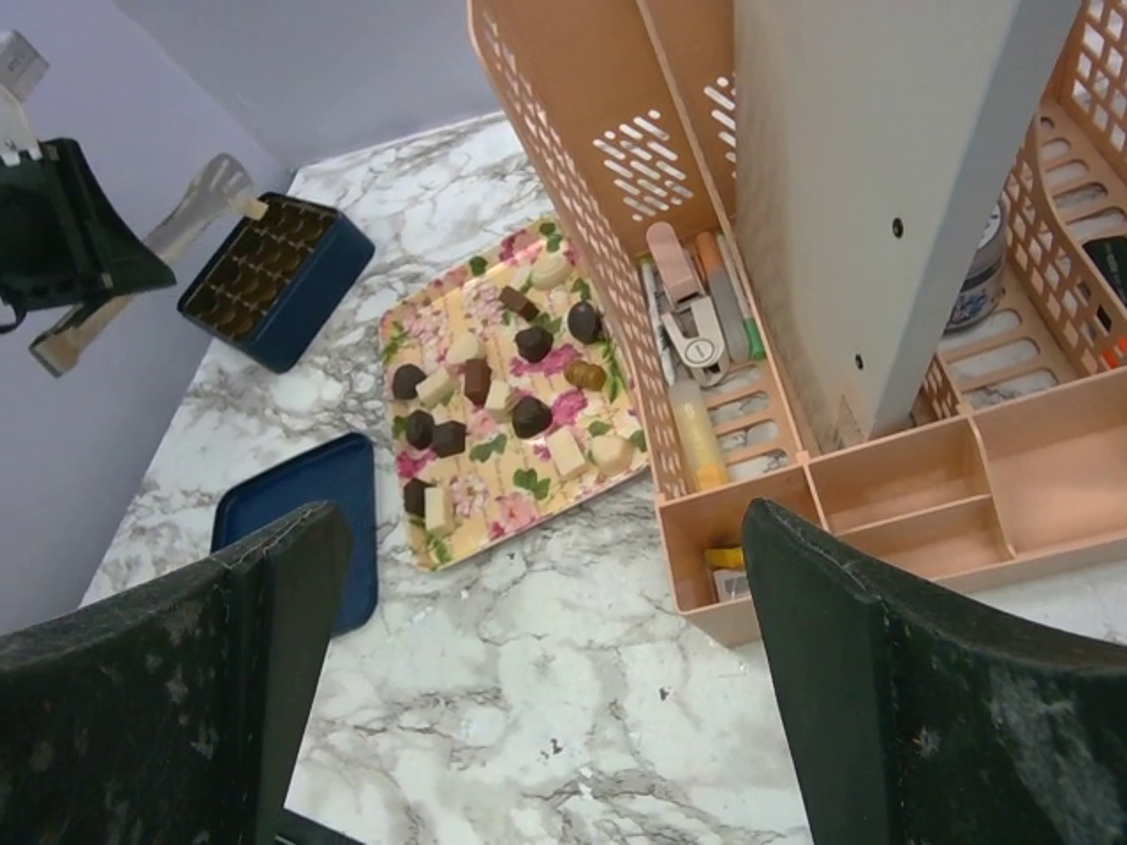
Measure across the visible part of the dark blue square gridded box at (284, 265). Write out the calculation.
Real span ~ 18.1 cm
Opposite edges: (229, 342), (327, 207)
Span in the image = sqrt((327 - 229)**2 + (342 - 207)**2) = 167 px
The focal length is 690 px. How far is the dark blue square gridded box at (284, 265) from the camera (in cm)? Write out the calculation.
Depth = focal length * real span / span in the image = 690 * 18.1 / 167 = 74.8 cm
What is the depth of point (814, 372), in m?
0.418
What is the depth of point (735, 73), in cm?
42.6
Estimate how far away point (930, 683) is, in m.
0.071
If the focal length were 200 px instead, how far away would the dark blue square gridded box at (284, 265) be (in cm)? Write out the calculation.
Depth = focal length * real span / span in the image = 200 * 18.1 / 167 = 21.7 cm
